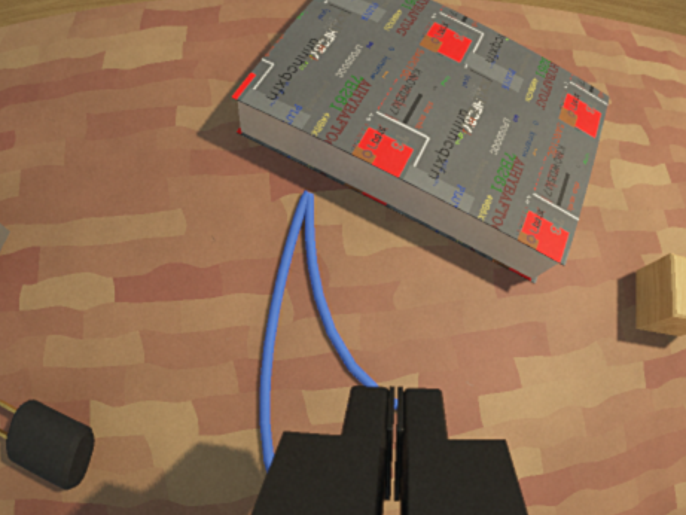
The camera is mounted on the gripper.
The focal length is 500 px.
(1) What's the length of the vector from pixel (490, 296) to the cube @ (676, 296)? No need to be exact. Reply in plain English.
Solution: The 3D distance between pixel (490, 296) and the cube @ (676, 296) comes to 98 mm.
(2) Along the viewing direction, how far away is the charger @ (48, 442)? No need to be exact. Reply in plain English.
Solution: The distance between the camera and the charger @ (48, 442) comes out to 173 mm.
(3) How far does the camera sit from the book @ (430, 119)? No need to be exact. Reply in plain English.
Solution: The camera is separated from the book @ (430, 119) by 231 mm.
(4) Give the depth of pixel (104, 161) relative to the camera. No need to be exact. Reply in plain English.
Solution: Pixel (104, 161) lies at roughly 240 mm from the camera.
(5) the depth at pixel (427, 60)? No need to be exact. Reply in plain English.
Solution: Pixel (427, 60) lies at roughly 243 mm from the camera.
(6) Please compare pixel (66, 82) and the cube @ (676, 296) and say which is nearer to the camera. Reply in plain English.
Solution: From the camera's viewpoint, the closer of pixel (66, 82) and the cube @ (676, 296) is the cube @ (676, 296).
